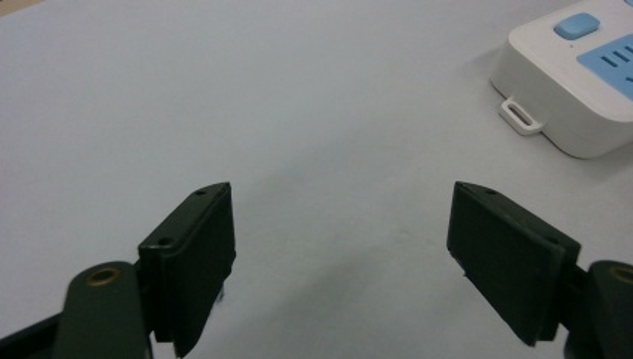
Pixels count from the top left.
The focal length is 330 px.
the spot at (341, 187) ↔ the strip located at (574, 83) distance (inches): 4.5
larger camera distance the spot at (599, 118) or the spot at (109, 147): spot at (109, 147)
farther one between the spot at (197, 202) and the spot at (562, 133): spot at (562, 133)
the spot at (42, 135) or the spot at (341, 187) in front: spot at (341, 187)
